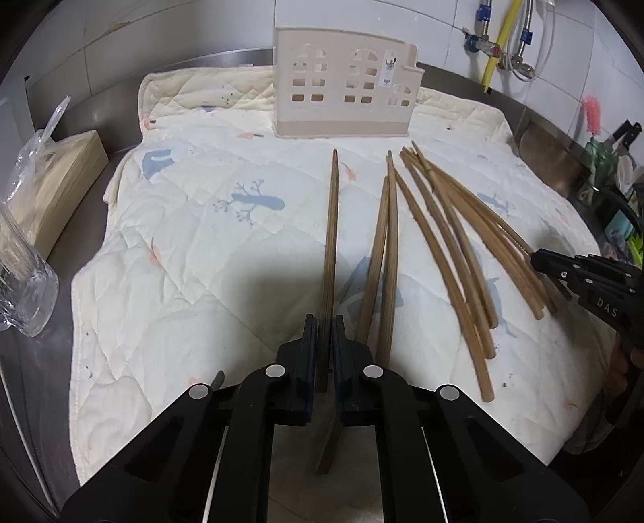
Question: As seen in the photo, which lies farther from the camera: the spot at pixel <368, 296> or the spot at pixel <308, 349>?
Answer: spot at pixel <368, 296>

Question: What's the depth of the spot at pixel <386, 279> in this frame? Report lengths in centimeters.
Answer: 15.6

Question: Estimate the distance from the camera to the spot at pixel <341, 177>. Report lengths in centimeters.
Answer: 22.8

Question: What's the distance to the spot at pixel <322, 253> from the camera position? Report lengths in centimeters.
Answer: 16.7

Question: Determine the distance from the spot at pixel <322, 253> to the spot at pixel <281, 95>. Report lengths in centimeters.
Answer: 20.1

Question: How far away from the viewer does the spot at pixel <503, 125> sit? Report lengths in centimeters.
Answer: 42.2

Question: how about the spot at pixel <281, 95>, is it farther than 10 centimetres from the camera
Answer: Yes

